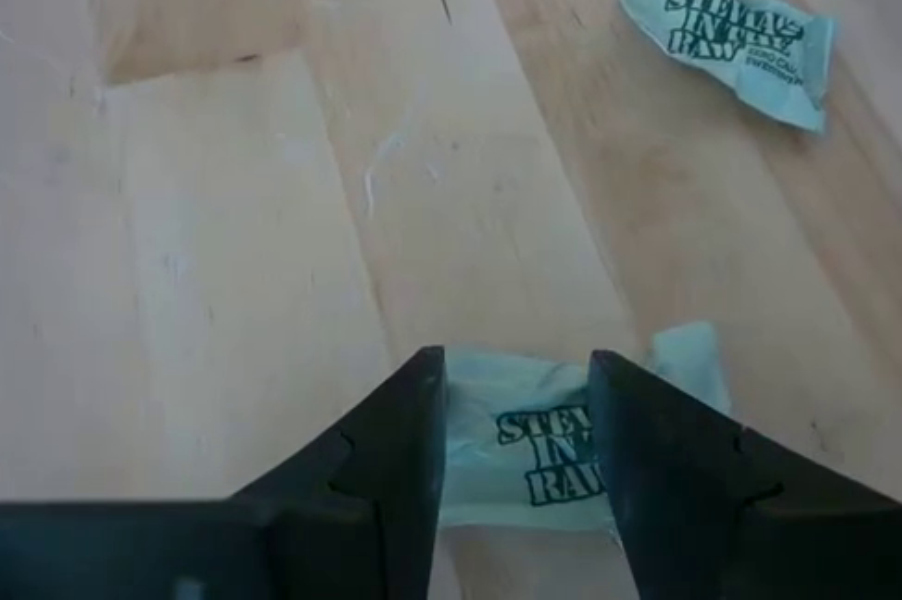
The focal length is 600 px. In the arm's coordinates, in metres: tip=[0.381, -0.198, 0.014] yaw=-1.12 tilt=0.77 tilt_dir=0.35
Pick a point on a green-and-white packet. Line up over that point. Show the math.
Green-and-white packet: pixel (745, 37)
Going straight down, the gripper lands at: (520, 376)
Offset right in the image: about 0.051 m
Offset up in the image: about 0.072 m
Image right, in the arm's axes = (cos(yaw), sin(yaw)) = (cos(-1.12), sin(-1.12)) = (0.436, -0.900)
Image up, in the arm's axes = (-sin(yaw), cos(yaw)) = (0.900, 0.436)
Move = offset right * image right + offset up * image up = 0.051 * (0.436, -0.900) + 0.072 * (0.900, 0.436) = (0.087, -0.015) m
Target = tip + move = (0.381, -0.198) + (0.087, -0.015) = (0.468, -0.213) m
Length of the move = sqrt(0.087^2 + (-0.015)^2) = 0.088 m
Already lined up (within 0.02 m)? 0.088 >= 0.02, so no
